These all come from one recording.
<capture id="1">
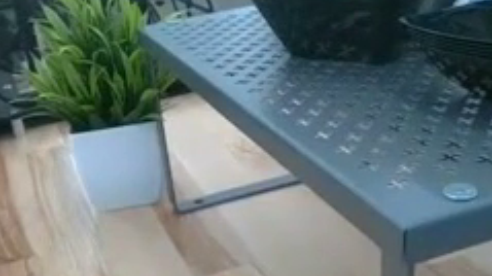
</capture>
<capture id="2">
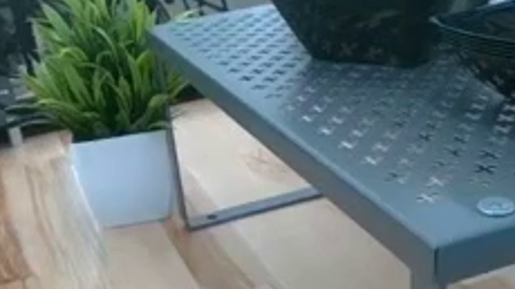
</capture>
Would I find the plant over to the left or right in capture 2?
left

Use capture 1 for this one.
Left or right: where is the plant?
left

